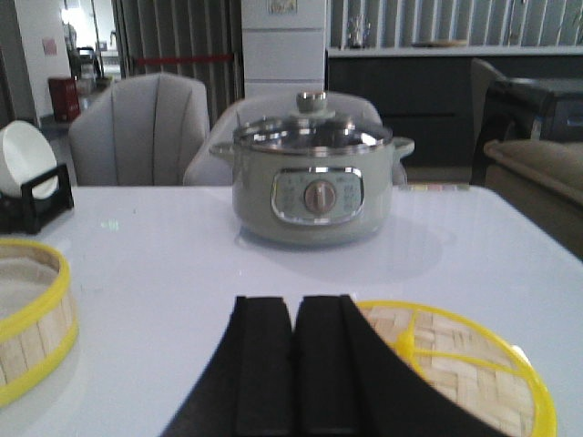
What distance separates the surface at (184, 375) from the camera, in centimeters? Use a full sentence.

The z-distance from the camera to the surface at (184, 375) is 39 cm.

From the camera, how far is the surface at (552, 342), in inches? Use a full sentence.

The camera sees the surface at (552, 342) at a depth of 17 in.

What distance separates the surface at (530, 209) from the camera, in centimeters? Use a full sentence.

Seen from the camera, the surface at (530, 209) lies at a depth of 141 cm.

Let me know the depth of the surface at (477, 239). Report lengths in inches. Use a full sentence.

In camera coordinates, the surface at (477, 239) has a depth of 26 in.

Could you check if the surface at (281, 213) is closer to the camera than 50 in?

yes

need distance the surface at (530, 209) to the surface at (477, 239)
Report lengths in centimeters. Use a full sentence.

The actual distance between the surface at (530, 209) and the surface at (477, 239) is close to 89 cm.

